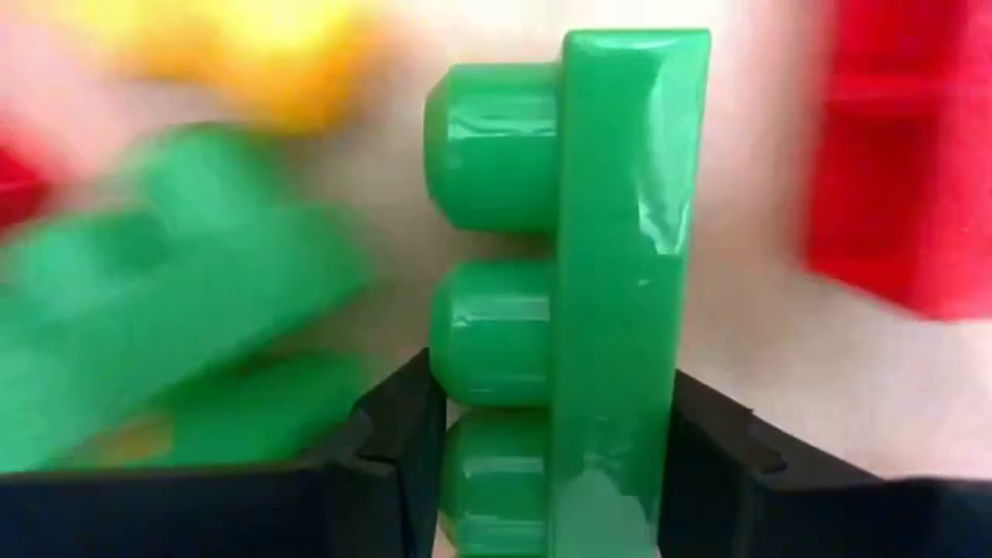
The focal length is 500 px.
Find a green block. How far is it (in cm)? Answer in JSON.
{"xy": [569, 132], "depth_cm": 6.4}
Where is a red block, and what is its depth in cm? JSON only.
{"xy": [901, 211], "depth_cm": 7.7}
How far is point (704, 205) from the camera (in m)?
0.102
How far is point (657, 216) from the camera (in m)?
0.065
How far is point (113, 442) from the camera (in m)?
0.089
